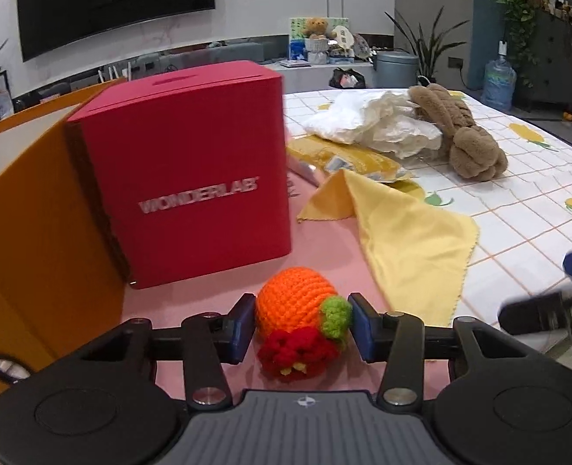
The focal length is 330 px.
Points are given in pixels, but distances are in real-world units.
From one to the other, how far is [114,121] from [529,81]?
9.851 feet

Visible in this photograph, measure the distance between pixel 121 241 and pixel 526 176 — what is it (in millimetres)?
406

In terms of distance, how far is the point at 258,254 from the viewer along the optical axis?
218mm

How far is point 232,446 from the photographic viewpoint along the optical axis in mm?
50

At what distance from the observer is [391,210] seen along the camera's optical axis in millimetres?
231

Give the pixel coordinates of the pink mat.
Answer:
[330,247]

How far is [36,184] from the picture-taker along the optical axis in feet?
0.361

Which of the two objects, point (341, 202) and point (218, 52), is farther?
point (218, 52)

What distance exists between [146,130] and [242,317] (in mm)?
103

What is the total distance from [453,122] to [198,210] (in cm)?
26.5

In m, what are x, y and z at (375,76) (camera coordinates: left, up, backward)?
(-0.495, 0.882, -1.643)

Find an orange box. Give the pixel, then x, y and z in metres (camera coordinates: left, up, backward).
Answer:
(38, 238), at (0.105, -0.003, -0.109)

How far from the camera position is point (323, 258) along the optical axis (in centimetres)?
22.5

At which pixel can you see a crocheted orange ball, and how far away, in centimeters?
(293, 303), 13.3 centimeters

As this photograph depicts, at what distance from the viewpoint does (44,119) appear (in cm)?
27.4

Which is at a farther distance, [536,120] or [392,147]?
[536,120]

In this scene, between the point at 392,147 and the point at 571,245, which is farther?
the point at 392,147

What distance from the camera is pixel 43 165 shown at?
0.377ft

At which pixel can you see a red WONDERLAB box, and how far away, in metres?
[191,177], 0.171 metres

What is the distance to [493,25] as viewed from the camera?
5.992 ft

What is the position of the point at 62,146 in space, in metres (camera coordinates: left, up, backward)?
(0.114, 0.042, -0.132)
